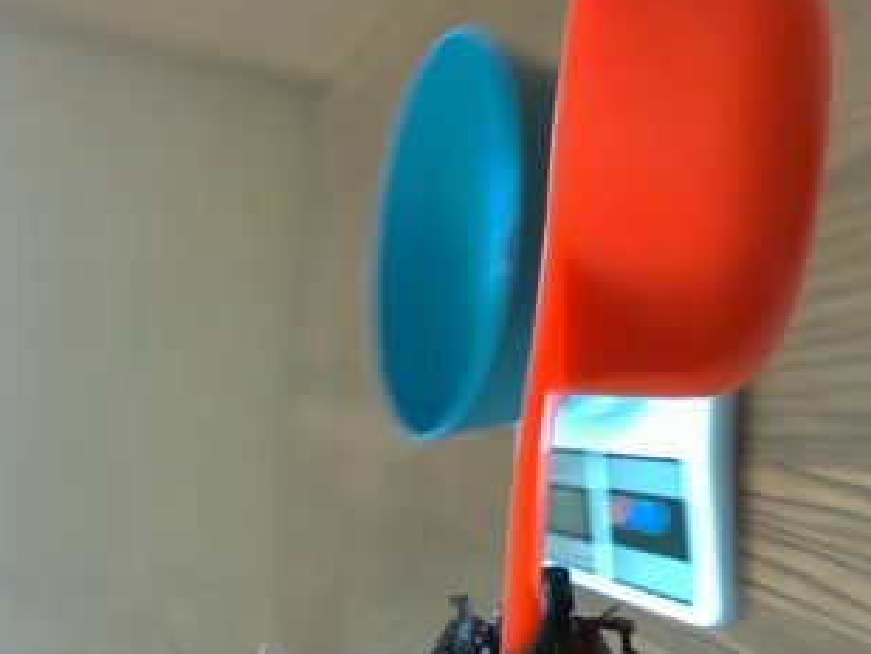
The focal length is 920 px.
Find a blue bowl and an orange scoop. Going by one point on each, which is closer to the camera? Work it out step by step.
Blue bowl: pixel (460, 215), depth ≈ 45.4 cm
Orange scoop: pixel (692, 71), depth ≈ 9.3 cm
Comparison: 9.3 < 45.4
Closer: orange scoop
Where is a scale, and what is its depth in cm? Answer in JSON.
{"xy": [644, 449], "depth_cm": 37.1}
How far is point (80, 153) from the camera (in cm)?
101.0
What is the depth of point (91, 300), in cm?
101.8
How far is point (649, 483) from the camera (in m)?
0.37
